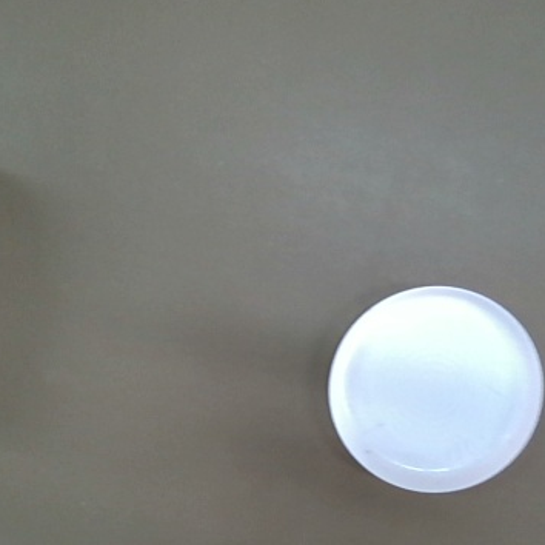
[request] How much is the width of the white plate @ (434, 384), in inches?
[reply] 7.4 in.
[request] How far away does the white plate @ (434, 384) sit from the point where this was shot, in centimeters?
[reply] 53.3 cm.
